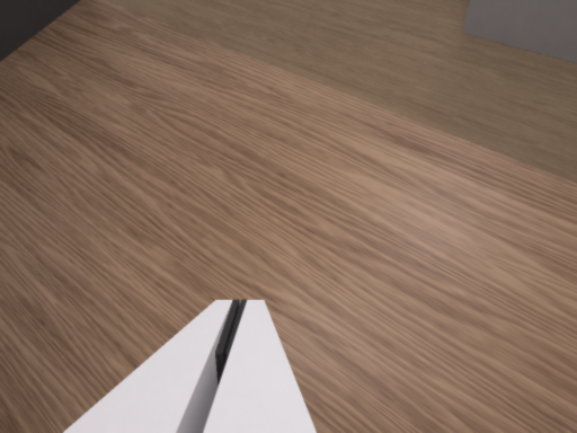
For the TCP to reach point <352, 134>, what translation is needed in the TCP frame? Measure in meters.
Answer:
You'd move 0.098 m right, 0.039 m up and 0.414 m forward.
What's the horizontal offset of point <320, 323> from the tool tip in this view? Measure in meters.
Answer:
Probably 0.047 m right.
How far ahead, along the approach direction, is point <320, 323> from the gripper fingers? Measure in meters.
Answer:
0.234 m in the pointing direction.
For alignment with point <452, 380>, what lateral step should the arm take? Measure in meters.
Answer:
Should be 0.174 m right.
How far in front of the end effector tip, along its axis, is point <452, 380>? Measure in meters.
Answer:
0.181 m in the pointing direction.
